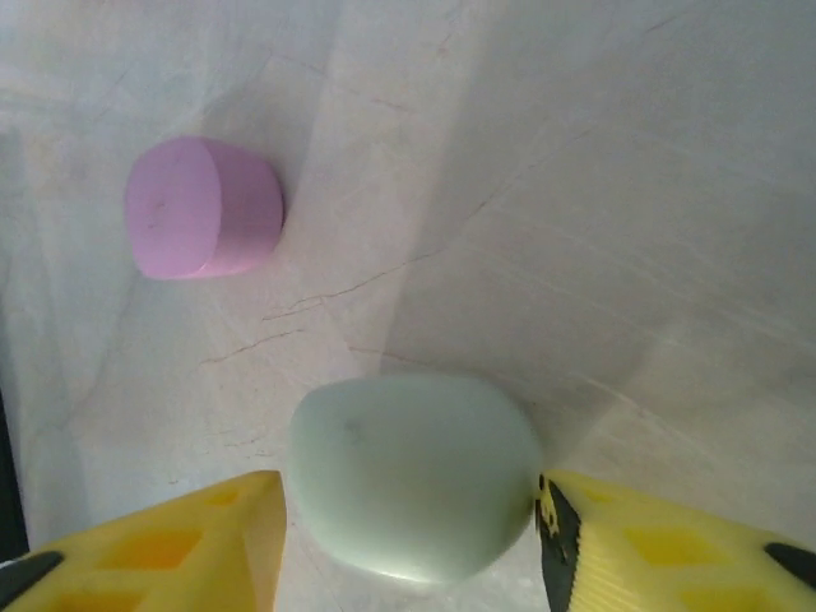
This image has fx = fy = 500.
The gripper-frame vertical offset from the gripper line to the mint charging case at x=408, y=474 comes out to 0.4 cm up.
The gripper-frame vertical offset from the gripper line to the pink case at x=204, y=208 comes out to 3.7 cm up.
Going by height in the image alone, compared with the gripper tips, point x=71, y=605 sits lower.
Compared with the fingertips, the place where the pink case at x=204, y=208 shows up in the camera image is higher.
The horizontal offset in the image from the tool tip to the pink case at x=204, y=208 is 5.5 cm left.
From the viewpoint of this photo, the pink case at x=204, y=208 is 13.4 cm away.
